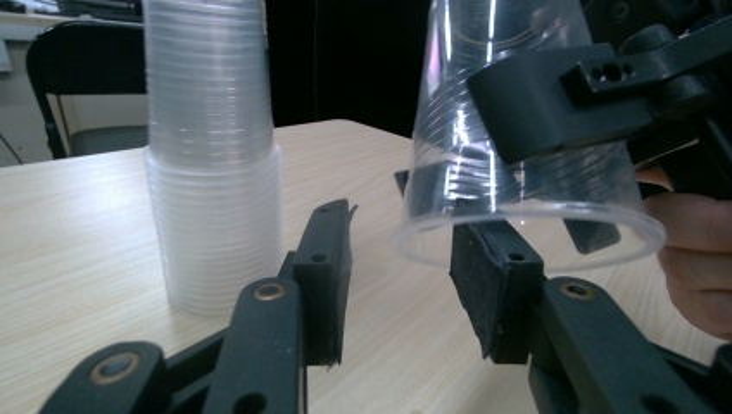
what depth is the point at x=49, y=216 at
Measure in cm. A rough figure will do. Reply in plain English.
The z-distance from the camera to the point at x=49, y=216 is 30 centimetres.
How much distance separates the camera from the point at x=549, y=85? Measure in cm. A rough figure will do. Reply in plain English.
From the viewpoint of this photo, the point at x=549, y=85 is 9 centimetres away.
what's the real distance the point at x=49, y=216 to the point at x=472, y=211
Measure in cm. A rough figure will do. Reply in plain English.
The point at x=472, y=211 lies at a distance from the point at x=49, y=216 of about 36 centimetres.
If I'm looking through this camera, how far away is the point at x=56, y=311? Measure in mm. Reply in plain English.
The estimated depth of the point at x=56, y=311 from the camera is 214 millimetres.
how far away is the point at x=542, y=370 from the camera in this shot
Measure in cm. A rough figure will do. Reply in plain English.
Measured from the camera, the point at x=542, y=370 is 7 centimetres away.
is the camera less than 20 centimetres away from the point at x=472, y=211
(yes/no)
yes
